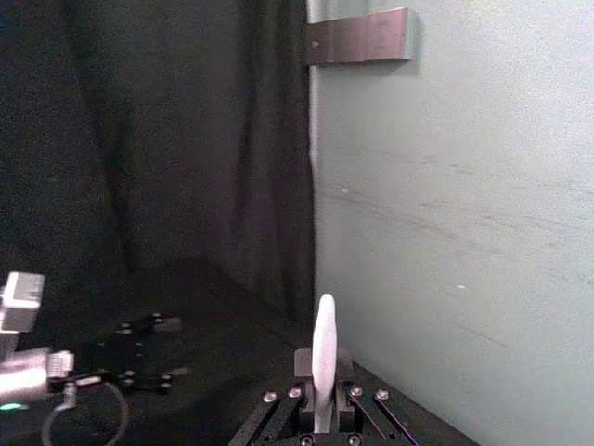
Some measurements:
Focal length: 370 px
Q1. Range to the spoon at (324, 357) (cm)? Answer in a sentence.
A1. From the lens, the spoon at (324, 357) is about 14.2 centimetres away.

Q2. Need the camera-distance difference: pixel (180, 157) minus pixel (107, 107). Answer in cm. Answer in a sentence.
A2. Along the viewing axis, pixel (180, 157) lies beyond pixel (107, 107) by 11.5 centimetres.

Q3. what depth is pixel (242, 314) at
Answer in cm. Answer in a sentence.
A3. The distance between the lens and pixel (242, 314) is 72.9 centimetres.

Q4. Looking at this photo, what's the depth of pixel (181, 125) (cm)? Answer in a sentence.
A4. The distance from the camera to pixel (181, 125) comes out to 82.6 centimetres.

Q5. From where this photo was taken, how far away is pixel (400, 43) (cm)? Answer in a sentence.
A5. Pixel (400, 43) appears at a camera distance of 67.6 centimetres.

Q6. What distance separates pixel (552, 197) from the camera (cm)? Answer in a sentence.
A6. The distance between the lens and pixel (552, 197) is 59.4 centimetres.

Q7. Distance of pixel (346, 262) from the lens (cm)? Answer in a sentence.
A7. The distance between the lens and pixel (346, 262) is 97.5 centimetres.

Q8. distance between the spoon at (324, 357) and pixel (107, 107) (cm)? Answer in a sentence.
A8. The estimated distance from pixel (107, 107) to the spoon at (324, 357) is 77.1 centimetres.

